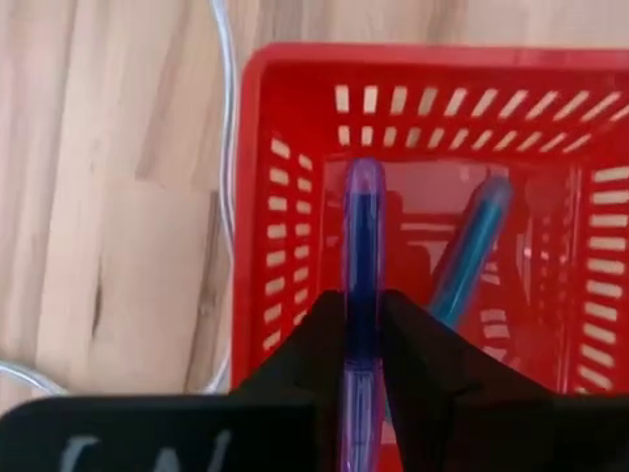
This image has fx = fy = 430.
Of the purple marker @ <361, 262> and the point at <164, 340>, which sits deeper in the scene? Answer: The point at <164, 340>
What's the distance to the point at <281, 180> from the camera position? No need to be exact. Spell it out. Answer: Eleven centimetres
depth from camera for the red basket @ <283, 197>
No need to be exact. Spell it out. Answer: Eleven centimetres
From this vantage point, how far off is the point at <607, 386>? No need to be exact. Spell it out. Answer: Thirteen centimetres
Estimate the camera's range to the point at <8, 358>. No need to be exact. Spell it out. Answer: Sixteen centimetres
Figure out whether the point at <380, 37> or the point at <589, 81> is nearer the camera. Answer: The point at <589, 81>
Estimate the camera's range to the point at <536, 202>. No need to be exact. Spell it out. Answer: Fourteen centimetres
